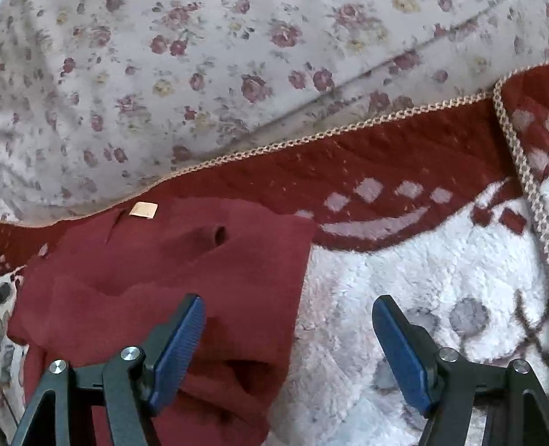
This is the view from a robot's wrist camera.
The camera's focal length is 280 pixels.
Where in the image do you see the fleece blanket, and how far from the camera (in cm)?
(449, 274), 14 cm
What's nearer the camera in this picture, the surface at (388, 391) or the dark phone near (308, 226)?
No dark phone in view.
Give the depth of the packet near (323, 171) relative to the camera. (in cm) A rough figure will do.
Can't see any packet.
